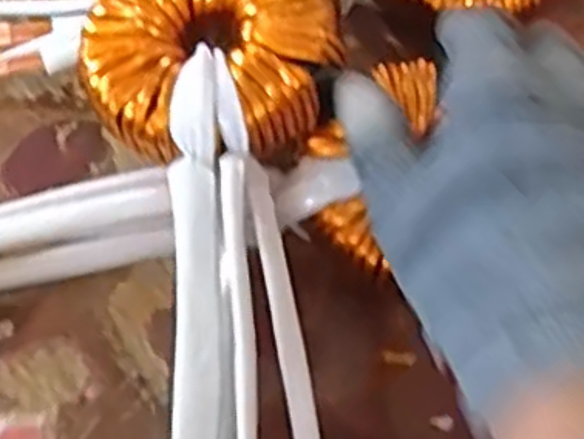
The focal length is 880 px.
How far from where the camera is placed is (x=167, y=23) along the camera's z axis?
0.39 metres

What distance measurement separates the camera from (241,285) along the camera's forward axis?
339 mm

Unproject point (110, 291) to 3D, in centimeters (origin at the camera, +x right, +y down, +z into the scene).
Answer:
(-8.0, 3.1, 39.6)

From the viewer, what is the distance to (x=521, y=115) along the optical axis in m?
0.23

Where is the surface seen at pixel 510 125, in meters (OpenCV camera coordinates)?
(0.058, -0.025, 0.230)

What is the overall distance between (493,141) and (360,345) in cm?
18.0

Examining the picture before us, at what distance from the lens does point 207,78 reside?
1.177 feet

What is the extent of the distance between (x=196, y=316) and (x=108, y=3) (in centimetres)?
15.5

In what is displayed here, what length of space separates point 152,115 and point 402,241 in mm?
159

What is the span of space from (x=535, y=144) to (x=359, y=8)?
0.805 ft

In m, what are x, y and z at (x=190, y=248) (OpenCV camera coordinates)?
(-0.038, 0.010, 0.338)

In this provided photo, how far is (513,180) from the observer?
8.73 inches

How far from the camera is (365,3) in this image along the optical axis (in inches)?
17.84

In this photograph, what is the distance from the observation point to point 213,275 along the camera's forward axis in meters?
0.33

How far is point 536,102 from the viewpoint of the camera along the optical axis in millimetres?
234

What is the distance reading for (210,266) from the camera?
1.100 feet
